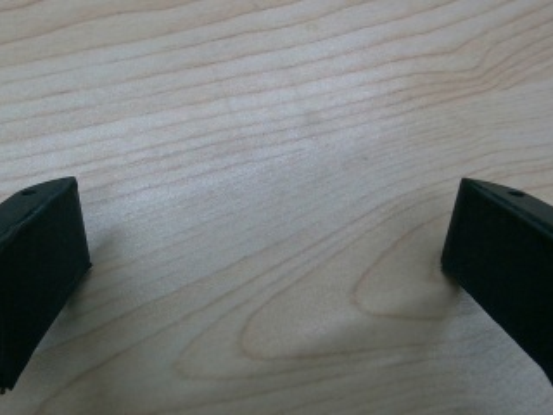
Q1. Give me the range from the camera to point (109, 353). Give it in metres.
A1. About 0.08 m.

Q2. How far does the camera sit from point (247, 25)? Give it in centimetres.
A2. Close to 13 cm.

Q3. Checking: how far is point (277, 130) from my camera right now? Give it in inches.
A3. It's 4 in away.

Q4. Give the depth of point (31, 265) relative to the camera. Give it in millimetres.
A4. Roughly 63 mm.

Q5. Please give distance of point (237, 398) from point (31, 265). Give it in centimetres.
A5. That's roughly 5 cm.

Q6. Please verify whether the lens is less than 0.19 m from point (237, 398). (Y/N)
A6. Y

